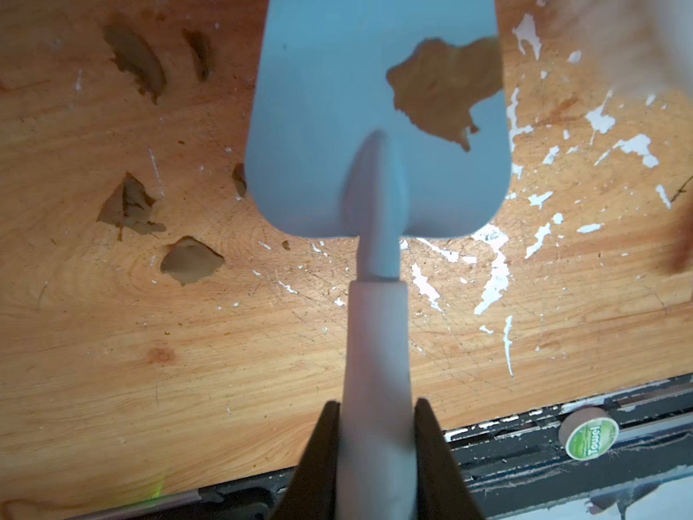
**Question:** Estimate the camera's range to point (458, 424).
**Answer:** Roughly 8.8 in.

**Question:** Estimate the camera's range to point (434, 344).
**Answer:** Roughly 7.6 in.

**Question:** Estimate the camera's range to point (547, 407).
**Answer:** Roughly 8.8 in.

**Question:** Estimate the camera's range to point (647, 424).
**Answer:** Roughly 9.2 in.

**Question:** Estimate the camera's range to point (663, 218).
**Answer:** Roughly 6.4 in.

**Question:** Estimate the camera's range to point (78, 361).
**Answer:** Roughly 7.5 in.

